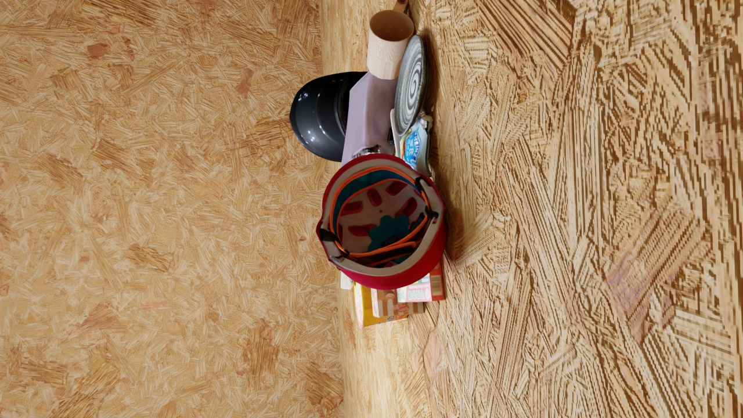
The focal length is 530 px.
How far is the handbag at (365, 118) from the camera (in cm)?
113.8
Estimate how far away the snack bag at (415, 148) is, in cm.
98.0
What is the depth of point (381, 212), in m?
0.822
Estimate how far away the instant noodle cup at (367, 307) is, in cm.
122.4
